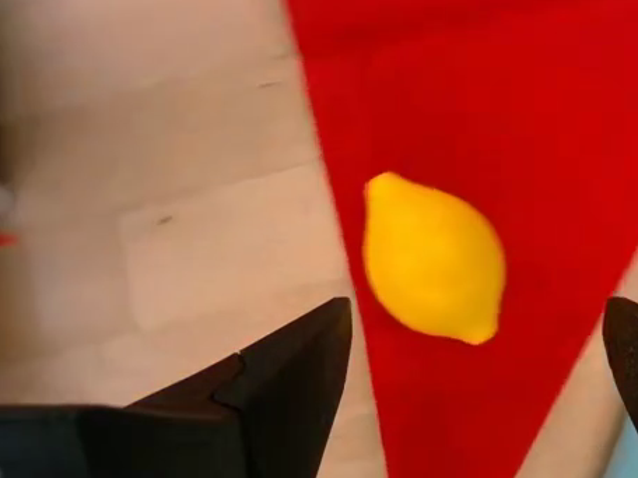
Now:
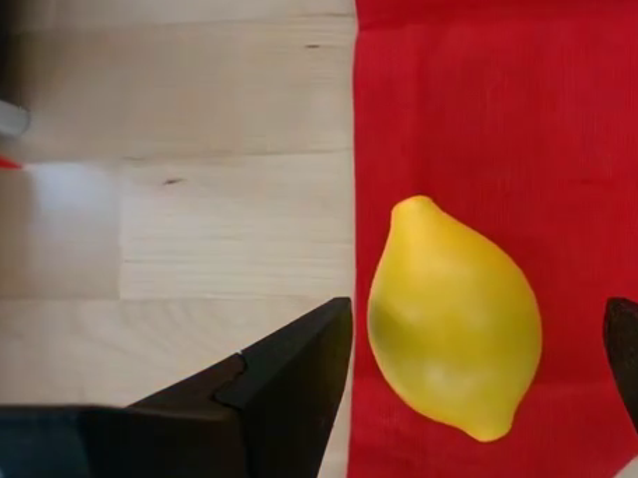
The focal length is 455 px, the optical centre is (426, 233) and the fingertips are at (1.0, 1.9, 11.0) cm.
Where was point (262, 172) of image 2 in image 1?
[243, 195]
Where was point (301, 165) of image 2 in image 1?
[276, 181]
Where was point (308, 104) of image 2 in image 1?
[270, 131]
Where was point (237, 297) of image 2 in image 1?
[247, 301]
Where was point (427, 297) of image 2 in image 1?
[409, 240]
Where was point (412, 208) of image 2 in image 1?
[382, 181]
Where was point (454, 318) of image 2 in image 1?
[432, 249]
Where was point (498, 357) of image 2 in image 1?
[474, 275]
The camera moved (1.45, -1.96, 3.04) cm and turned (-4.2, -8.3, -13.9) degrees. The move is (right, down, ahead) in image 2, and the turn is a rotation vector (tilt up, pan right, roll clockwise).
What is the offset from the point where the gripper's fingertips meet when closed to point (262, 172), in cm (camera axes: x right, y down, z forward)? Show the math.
In image 1: (243, 195)
Lens distortion: small
Corrected for the turn = (243, 195) rotated by (4.2, 8.3, 13.9) degrees = (331, 130)
Disparity in x = 331 - 262 = 69 px
Pixels from centre = 331 - 426 = -95 px
Depth = (focal length * move right - pixels from centre * move ahead) / disparity = (455 * 1.45 - (-95) * 3.04) / 69 = (659.75 - (-288.8)) / 69 = 948.55 / 69 = 13.7 cm
Right of the camera = (x - centre x) * depth / focal length = (262 - 426) * 13.7 / 455 = -4.9 cm
Down from the camera = (y - centre y) * depth / focal length = (172 - 233) * 13.7 / 455 = -1.8 cm
Offset = (right, down, depth) - fingertips = (-4.9, -1.8, 13.7) - (1.0, 1.9, 11.0) = (-5.9, -3.7, 2.7) cm
Is that point where the fingertips would close? no
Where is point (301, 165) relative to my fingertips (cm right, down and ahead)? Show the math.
In image 1: (276, 181)
Lens distortion: small
Corrected for the turn = (276, 181) rotated by (4.2, 8.3, 13.9) degrees = (364, 123)
Disparity in x = 364 - 301 = 63 px
Pixels from centre = 364 - 426 = -62 px
Depth = (focal length * move right - pixels from centre * move ahead) / disparity = (455 * 1.45 - (-62) * 3.04) / 63 = (659.75 - (-188.48)) / 63 = 848.23 / 63 = 13.5 cm
Right of the camera = (x - centre x) * depth / focal length = (301 - 426) * 13.5 / 455 = -3.7 cm
Down from the camera = (y - centre y) * depth / focal length = (165 - 233) * 13.5 / 455 = -2.0 cm
Offset = (right, down, depth) - fingertips = (-3.7, -2.0, 13.5) - (1.0, 1.9, 11.0) = (-4.7, -3.9, 2.5) cm
Is that point where the fingertips would close? no
